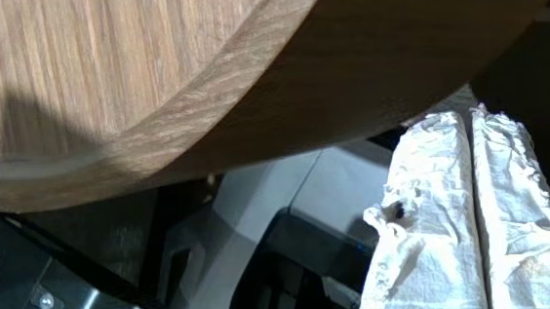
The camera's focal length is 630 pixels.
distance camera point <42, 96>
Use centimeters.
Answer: 23.6cm
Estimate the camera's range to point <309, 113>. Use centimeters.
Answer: 20.6cm
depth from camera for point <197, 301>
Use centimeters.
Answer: 70.6cm
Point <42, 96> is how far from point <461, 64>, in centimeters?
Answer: 15.6cm
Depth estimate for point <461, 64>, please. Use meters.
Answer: 0.254m
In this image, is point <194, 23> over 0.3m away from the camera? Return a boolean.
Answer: False
